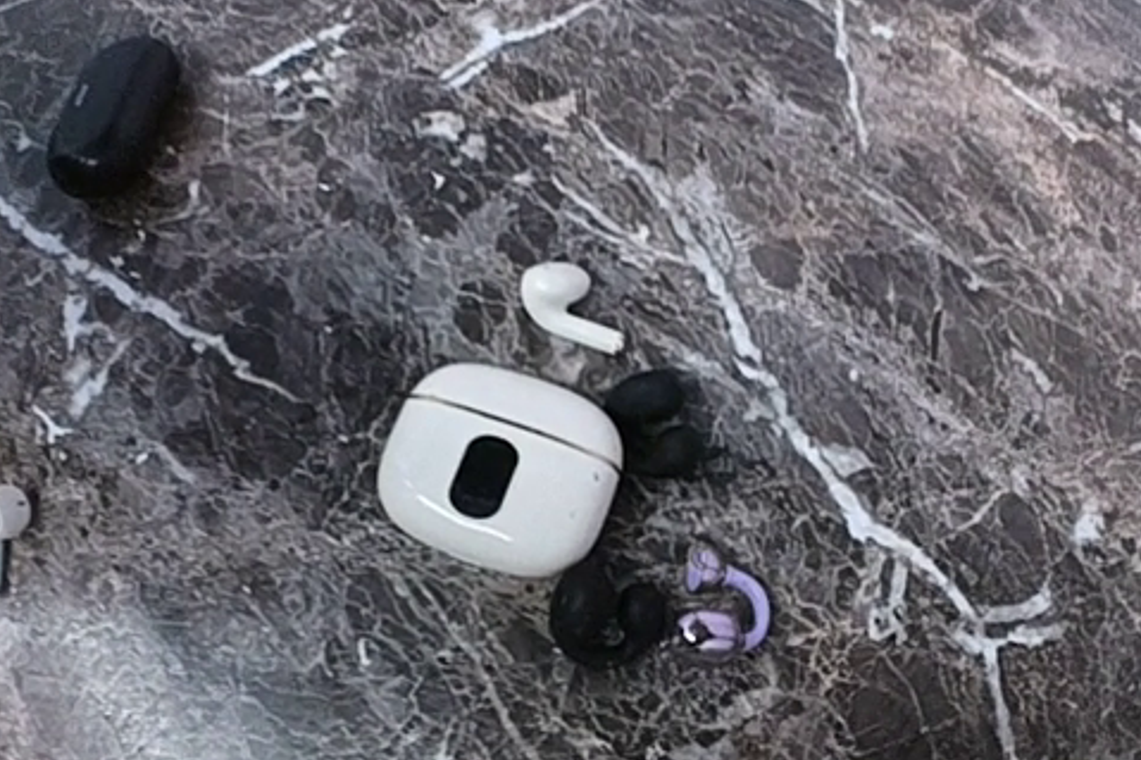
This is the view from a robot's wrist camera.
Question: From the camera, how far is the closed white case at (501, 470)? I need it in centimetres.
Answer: ~17.7cm

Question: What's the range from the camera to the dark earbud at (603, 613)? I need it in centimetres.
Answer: ~17.9cm

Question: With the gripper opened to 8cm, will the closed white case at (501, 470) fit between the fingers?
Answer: yep

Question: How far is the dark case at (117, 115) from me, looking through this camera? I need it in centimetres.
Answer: ~22.1cm

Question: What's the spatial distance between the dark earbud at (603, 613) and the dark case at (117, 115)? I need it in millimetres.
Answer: ~215mm

